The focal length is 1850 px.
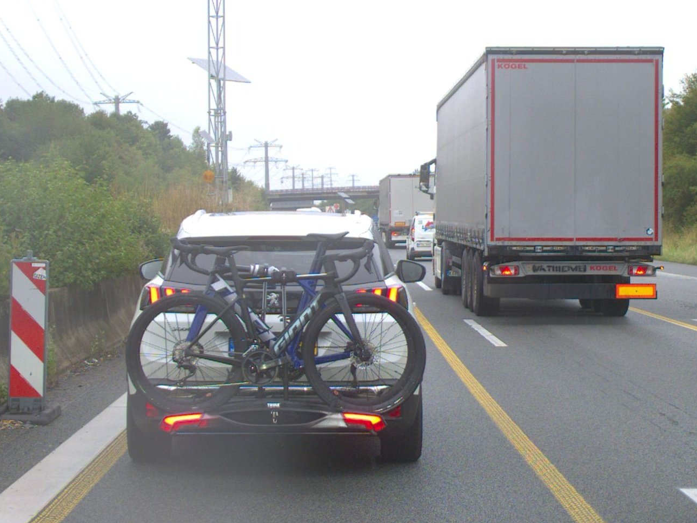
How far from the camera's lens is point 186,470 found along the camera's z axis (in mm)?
9997

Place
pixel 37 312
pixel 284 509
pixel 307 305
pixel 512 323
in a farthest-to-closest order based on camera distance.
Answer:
pixel 512 323, pixel 37 312, pixel 307 305, pixel 284 509

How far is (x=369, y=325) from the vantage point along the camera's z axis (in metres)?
10.6

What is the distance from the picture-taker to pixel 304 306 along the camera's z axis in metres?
10.4

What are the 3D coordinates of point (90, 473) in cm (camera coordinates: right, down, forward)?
(-157, 128, 1126)

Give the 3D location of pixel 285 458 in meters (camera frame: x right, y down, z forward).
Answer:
(-0.34, 1.05, 9.91)

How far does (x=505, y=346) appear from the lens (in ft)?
73.2

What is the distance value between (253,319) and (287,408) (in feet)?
1.80

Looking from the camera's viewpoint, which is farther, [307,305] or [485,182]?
[485,182]

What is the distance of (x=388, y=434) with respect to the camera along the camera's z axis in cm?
1000

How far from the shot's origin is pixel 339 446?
9.98 metres

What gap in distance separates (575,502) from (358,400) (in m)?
1.35

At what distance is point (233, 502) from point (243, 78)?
5162cm

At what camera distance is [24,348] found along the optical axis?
13.5m

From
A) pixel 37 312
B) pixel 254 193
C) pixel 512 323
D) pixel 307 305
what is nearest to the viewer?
pixel 307 305

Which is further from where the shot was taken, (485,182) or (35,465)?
(485,182)

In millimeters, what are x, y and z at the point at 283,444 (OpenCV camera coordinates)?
(-347, 974, 9918)

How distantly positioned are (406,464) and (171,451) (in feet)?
6.08

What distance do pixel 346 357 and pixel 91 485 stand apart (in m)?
1.63

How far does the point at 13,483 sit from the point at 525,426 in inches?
176

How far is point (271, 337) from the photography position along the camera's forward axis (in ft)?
33.5

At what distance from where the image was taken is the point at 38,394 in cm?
1383

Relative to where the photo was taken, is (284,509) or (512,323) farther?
(512,323)
